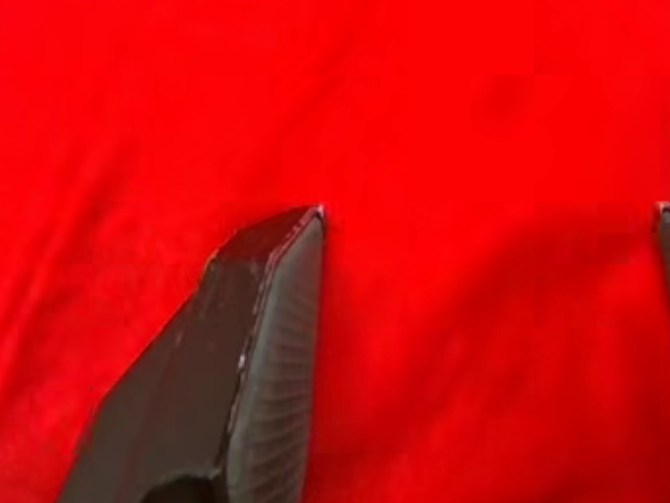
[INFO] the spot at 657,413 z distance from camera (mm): 94
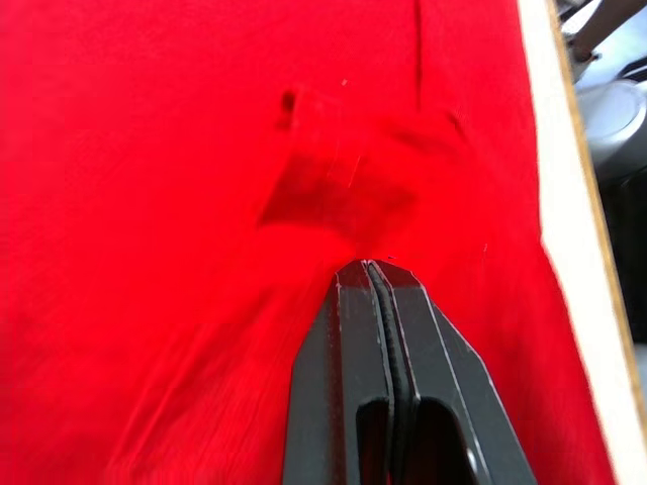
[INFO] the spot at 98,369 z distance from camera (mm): 80
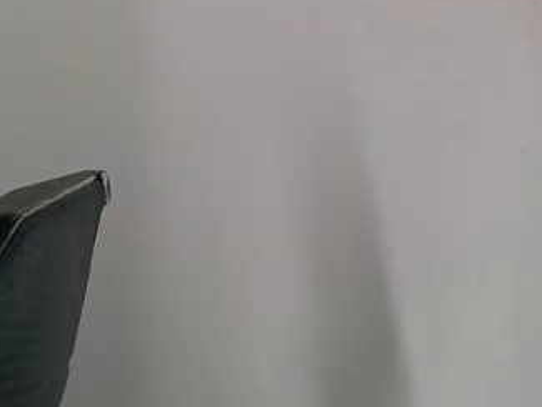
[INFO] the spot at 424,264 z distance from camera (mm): 145
